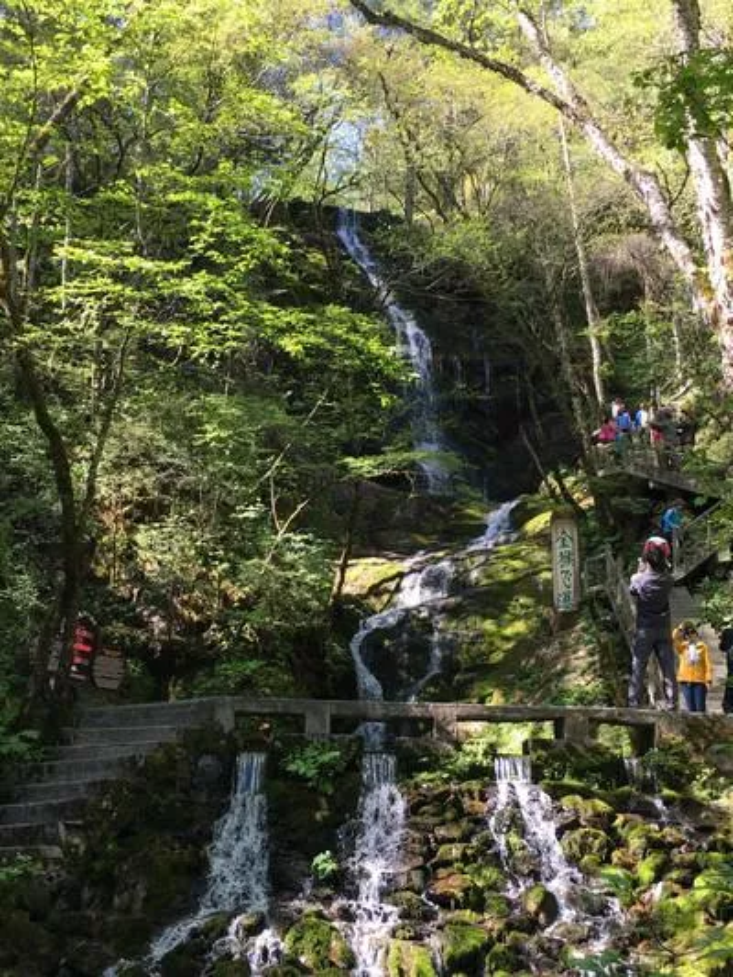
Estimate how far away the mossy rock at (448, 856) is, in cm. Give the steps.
Edges: (433, 858), (466, 855)
Physical size ≈ 34.4 cm
Size in pixels = sqrt((466 - 433)^2 + (858 - 855)^2) = 33 px
Focal length ≈ 910 px
Distance = focal length * physical size / size in pixels = 910 * 34.4 / 33 = 948.6 cm
